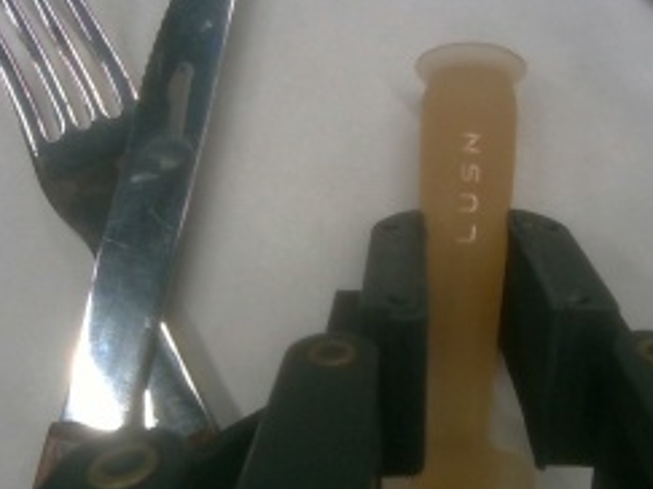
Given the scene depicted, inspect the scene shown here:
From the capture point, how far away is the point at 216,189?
0.404 ft

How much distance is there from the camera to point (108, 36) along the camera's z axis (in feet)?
0.438

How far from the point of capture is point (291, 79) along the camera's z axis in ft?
0.411

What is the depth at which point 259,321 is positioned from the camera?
0.384 feet

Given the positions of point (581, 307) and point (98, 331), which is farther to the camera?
point (98, 331)

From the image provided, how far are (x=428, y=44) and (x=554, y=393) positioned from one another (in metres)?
0.082

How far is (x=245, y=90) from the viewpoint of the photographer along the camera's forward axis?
12.6cm

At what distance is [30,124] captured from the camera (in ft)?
0.432

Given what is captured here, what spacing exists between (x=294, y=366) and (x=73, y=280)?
74mm

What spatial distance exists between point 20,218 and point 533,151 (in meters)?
0.106

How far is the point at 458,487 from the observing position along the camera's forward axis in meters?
0.084

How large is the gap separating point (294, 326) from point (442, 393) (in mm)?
40

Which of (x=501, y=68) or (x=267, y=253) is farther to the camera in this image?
(x=267, y=253)

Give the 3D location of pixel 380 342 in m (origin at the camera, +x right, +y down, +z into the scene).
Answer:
(0.007, 0.012, 0.070)

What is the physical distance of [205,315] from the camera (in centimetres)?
11.9

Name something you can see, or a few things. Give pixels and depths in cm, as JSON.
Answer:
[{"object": "translucent amber handle", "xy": [468, 138], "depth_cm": 8.4}, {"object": "steel knife", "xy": [159, 165], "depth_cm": 11.7}, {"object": "fork", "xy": [33, 28], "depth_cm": 13.6}]

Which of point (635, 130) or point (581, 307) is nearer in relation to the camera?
point (581, 307)

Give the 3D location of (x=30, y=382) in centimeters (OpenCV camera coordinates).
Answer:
(-5.6, 2.6, 12.2)
